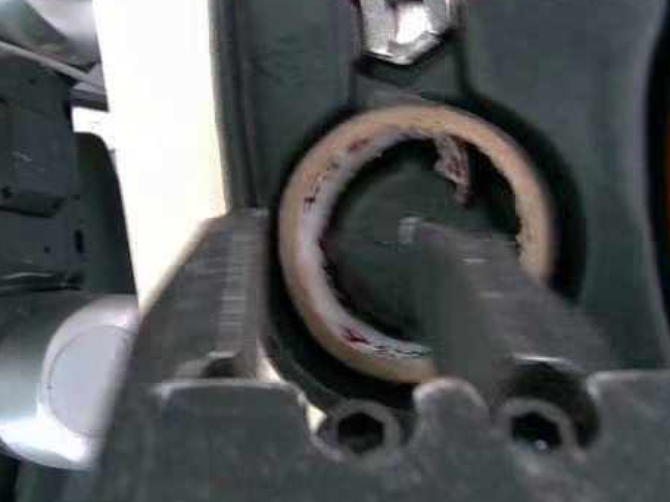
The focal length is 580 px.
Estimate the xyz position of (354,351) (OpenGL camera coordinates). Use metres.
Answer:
(0.003, -0.017, -0.101)

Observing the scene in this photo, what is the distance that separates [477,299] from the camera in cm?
7.1

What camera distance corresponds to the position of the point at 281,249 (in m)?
0.116

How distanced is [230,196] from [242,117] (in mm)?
18

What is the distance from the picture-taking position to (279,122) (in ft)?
0.414

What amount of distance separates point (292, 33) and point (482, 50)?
0.041 meters

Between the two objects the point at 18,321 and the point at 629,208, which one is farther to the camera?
the point at 18,321

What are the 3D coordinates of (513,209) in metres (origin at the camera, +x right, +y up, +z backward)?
(0.036, 0.009, -0.121)

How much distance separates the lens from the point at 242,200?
0.123 metres

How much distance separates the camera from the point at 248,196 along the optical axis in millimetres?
123

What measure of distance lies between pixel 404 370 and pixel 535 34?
69 millimetres

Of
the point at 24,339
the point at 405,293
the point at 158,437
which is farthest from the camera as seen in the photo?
the point at 24,339

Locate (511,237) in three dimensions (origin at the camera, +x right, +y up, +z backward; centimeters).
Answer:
(3.6, 0.3, -12.1)

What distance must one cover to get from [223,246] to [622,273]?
0.245 feet

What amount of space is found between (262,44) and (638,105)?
7.7cm

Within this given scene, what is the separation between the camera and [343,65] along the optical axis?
123 millimetres

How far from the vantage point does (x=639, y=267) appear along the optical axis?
109 mm

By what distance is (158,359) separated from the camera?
0.055m

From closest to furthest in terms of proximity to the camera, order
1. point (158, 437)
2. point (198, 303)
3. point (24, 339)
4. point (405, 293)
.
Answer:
point (158, 437) → point (198, 303) → point (405, 293) → point (24, 339)

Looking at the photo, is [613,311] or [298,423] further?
[613,311]

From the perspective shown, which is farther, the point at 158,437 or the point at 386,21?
the point at 386,21

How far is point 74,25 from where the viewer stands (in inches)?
12.17

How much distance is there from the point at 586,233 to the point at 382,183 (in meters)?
0.039
